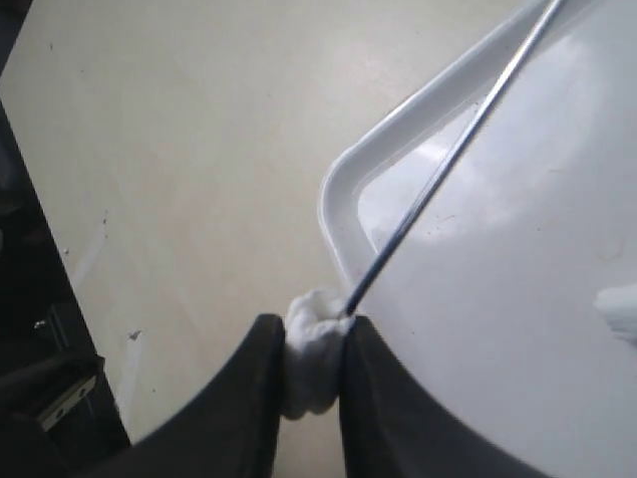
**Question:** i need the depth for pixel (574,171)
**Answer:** 190 mm

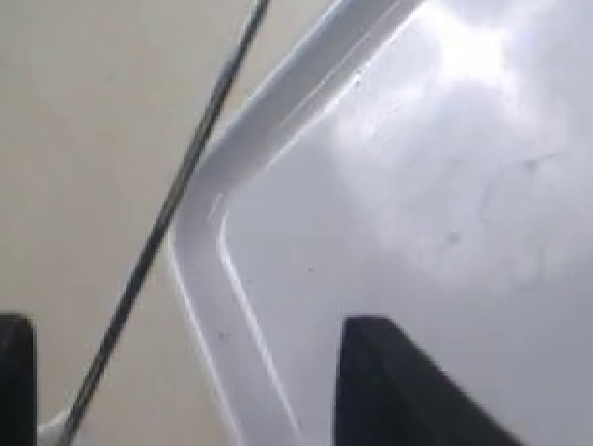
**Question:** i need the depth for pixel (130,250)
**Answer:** 358 mm

